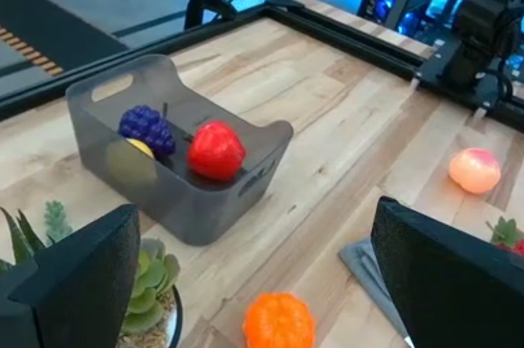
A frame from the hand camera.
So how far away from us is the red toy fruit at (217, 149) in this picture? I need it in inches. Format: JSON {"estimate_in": 16.5}
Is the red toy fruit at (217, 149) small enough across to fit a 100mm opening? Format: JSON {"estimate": true}
